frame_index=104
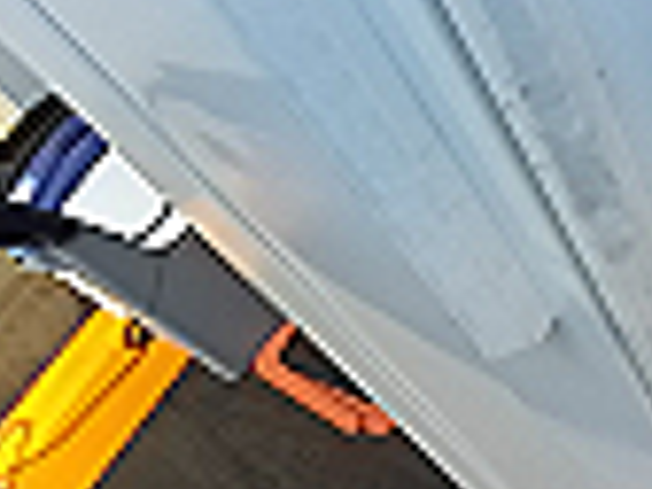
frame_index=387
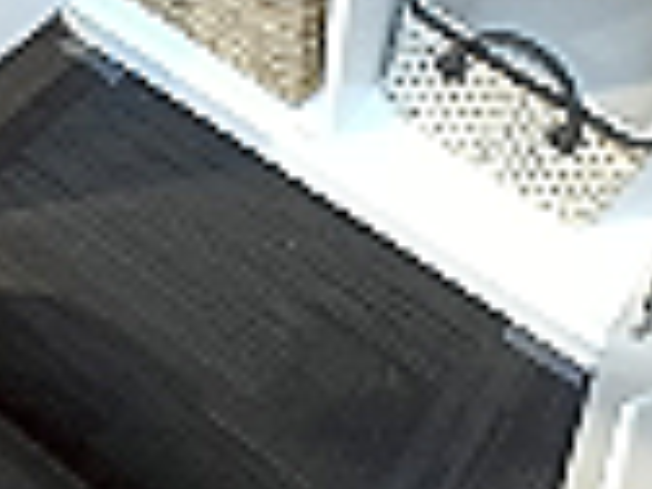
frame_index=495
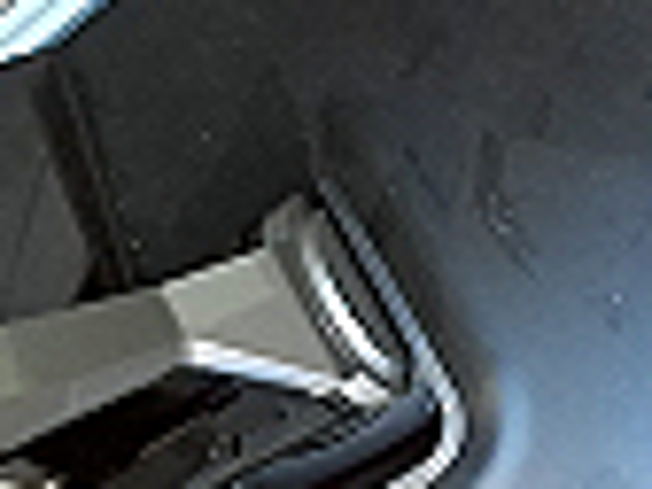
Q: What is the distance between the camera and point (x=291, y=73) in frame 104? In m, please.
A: 0.195 m
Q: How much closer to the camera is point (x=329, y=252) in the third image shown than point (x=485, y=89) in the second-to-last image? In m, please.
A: 0.309 m
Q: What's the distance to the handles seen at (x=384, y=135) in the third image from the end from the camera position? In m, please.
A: 0.207 m
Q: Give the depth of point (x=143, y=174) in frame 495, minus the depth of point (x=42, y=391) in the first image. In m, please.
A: -1.723 m
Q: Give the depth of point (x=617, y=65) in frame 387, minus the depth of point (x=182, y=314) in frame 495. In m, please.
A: 0.541 m
